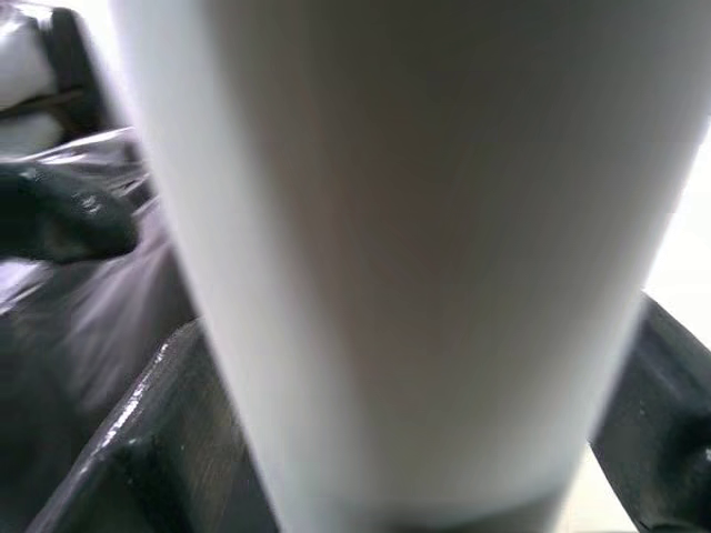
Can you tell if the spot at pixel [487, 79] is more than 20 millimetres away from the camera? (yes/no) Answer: yes
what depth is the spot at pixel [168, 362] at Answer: 70 millimetres
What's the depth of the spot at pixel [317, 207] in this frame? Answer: 50 millimetres
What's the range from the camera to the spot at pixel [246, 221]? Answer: 57 millimetres
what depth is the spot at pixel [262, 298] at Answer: 61 millimetres
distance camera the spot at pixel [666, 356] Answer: 64 millimetres
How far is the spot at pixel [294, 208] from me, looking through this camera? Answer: 51 millimetres
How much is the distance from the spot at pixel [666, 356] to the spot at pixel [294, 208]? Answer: 56 millimetres
